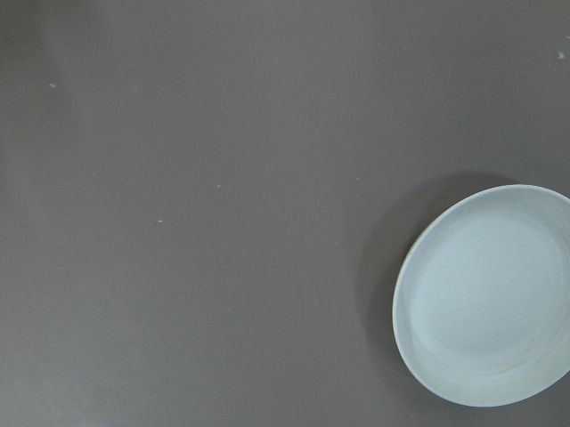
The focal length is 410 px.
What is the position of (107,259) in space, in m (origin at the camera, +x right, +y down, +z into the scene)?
(-0.144, 0.035, 0.336)

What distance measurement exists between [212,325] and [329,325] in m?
0.102

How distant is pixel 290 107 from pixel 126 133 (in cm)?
12.9

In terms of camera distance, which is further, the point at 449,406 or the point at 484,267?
the point at 449,406

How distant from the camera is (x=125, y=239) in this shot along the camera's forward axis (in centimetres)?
33.4

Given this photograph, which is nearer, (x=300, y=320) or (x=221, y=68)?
(x=221, y=68)

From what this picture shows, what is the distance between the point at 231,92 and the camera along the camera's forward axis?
1.061 feet

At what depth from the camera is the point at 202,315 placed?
353mm

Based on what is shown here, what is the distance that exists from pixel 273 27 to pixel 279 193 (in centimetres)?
12.9

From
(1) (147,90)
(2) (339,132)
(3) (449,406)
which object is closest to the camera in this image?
(1) (147,90)

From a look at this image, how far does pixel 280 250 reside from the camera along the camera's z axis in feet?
1.151

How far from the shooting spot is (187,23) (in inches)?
12.25

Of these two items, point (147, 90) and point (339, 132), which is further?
point (339, 132)

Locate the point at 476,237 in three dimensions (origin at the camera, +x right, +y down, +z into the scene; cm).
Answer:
(17.0, 2.0, 36.7)

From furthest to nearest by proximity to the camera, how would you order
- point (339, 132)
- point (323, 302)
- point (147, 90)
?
1. point (323, 302)
2. point (339, 132)
3. point (147, 90)

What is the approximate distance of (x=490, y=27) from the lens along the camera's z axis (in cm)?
33.7

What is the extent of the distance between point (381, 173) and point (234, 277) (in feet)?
0.498

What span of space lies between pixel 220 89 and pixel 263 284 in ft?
0.536

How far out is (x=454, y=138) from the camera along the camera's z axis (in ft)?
1.152

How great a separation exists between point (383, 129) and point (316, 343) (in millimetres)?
196

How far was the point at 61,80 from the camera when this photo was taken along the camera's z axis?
1.011 feet

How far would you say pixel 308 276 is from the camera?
0.358 m

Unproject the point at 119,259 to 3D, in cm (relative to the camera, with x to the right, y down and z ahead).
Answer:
(-13.5, 3.5, 33.7)
